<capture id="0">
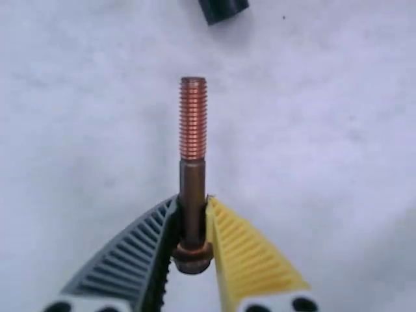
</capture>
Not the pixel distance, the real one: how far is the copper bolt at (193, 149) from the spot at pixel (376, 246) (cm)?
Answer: 14.1cm.
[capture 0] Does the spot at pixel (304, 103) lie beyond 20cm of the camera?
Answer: Nope.
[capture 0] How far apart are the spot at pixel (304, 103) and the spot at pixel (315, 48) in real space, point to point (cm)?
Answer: 2.7cm.
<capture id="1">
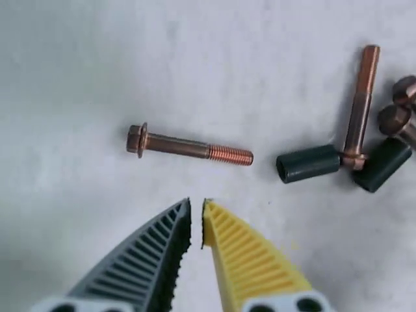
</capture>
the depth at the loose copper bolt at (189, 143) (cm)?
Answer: 18.1cm.
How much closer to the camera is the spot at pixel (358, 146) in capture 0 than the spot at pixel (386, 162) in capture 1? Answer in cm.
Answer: 3.3cm.
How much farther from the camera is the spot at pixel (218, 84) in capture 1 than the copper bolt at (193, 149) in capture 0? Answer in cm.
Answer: 7.1cm.
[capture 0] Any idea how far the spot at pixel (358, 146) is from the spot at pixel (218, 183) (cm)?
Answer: 7.9cm.
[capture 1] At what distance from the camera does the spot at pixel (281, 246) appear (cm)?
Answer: 20.4cm.
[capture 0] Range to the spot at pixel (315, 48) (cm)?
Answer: 14.0cm.
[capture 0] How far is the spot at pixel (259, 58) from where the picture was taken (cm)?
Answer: 14.5cm.
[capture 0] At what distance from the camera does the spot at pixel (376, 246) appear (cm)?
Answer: 18.2cm.
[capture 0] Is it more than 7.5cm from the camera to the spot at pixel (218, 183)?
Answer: Yep.
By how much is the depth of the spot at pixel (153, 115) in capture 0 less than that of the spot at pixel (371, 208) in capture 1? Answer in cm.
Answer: 4.3cm.
